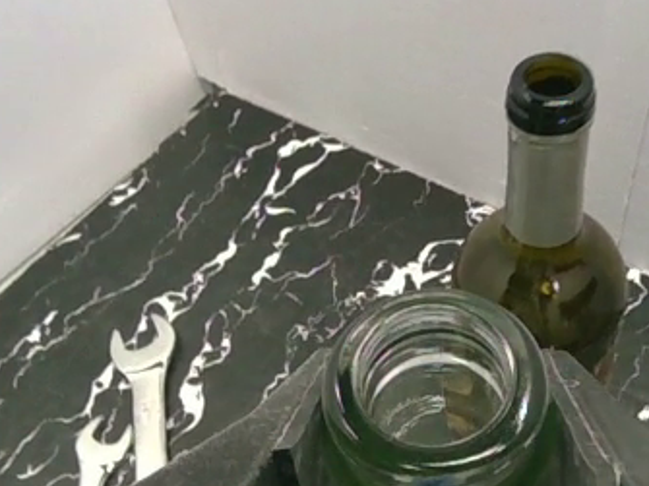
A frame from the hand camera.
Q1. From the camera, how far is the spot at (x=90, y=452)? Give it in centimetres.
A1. The spot at (x=90, y=452) appears at a camera distance of 53.4 cm.

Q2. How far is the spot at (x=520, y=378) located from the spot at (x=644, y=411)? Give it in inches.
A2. The distance separating the spot at (x=520, y=378) and the spot at (x=644, y=411) is roughly 16.6 in.

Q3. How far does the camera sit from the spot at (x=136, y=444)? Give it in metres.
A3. The depth of the spot at (x=136, y=444) is 0.531 m.

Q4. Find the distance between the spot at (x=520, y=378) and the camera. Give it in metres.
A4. The camera is separated from the spot at (x=520, y=378) by 0.110 m.

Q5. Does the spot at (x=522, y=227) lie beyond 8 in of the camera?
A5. Yes.

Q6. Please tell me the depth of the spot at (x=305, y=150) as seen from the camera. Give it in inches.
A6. The spot at (x=305, y=150) is at a depth of 26.5 in.

